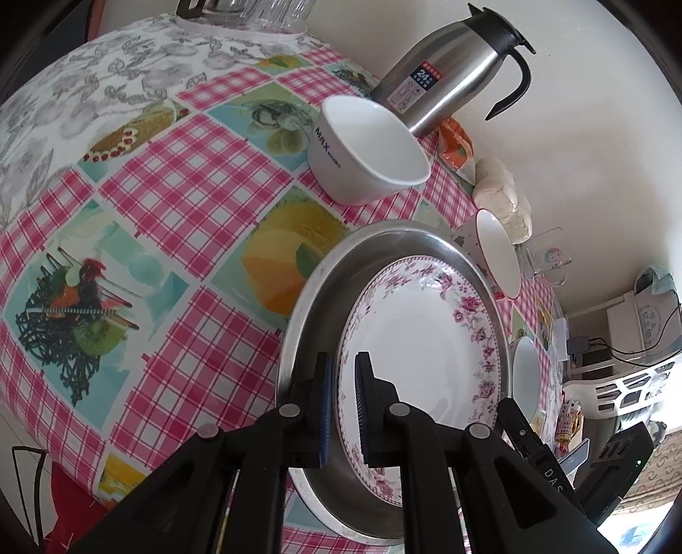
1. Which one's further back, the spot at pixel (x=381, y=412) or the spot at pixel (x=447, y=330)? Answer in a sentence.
Comparing how far the spot at pixel (x=381, y=412) and the spot at pixel (x=447, y=330) are from the camera, the farther is the spot at pixel (x=447, y=330).
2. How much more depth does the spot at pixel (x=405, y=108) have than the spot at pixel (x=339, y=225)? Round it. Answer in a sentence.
The front-to-back separation from the spot at pixel (x=339, y=225) back to the spot at pixel (x=405, y=108) is 0.09 meters.
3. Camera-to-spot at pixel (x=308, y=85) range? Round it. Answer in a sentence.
The depth of the spot at pixel (x=308, y=85) is 0.27 meters.
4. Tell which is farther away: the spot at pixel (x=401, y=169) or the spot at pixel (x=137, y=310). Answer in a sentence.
Comparing the spot at pixel (x=401, y=169) with the spot at pixel (x=137, y=310), the object at greater depth is the spot at pixel (x=401, y=169).
